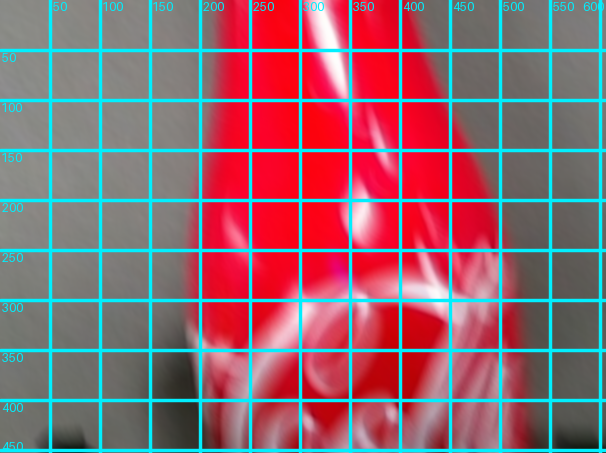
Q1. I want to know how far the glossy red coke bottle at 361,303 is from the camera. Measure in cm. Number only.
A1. 10.4

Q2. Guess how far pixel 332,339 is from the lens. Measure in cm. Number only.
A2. 10.4

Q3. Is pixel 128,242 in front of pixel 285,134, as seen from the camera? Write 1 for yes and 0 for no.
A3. 0

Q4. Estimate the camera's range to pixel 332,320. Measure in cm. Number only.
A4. 10.4

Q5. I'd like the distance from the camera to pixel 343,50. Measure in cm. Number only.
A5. 10.7

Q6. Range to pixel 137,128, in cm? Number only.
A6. 15.2

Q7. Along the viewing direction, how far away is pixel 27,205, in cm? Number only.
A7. 15.7

